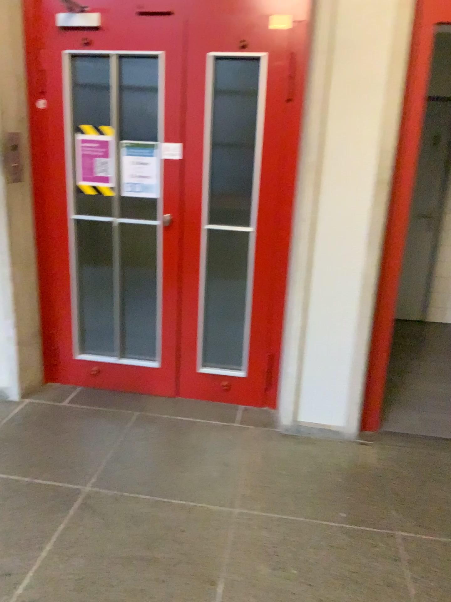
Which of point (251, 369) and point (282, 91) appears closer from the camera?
point (282, 91)

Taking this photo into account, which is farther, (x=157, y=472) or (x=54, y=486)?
(x=157, y=472)

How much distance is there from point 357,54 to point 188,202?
3.64 ft

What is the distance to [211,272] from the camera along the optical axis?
113 inches

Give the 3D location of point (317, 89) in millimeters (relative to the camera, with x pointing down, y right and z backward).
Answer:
(-935, 423, -2287)

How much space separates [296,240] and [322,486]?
1.18 meters

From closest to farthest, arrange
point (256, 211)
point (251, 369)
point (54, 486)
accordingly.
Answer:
point (54, 486), point (256, 211), point (251, 369)

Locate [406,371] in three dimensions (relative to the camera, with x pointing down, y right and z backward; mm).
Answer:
(564, 1330, -3664)

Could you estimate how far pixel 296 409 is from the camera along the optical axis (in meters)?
2.75

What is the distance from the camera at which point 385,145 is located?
90.5 inches

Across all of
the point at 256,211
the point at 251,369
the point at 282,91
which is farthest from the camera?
the point at 251,369

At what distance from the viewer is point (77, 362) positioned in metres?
3.15

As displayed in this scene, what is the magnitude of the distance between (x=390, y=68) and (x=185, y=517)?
6.95ft

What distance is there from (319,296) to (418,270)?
104 inches

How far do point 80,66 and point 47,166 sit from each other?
57 centimetres

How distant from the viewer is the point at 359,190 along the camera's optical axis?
7.89 feet

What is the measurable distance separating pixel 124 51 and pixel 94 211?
2.85 ft

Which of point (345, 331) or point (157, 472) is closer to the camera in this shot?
point (157, 472)

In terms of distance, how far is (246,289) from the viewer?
2.86 m

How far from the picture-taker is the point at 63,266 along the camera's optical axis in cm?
302

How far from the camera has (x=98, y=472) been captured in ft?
7.63

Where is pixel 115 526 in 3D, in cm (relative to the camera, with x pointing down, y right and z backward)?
(93, -44, -200)

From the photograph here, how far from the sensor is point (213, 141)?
2689 mm
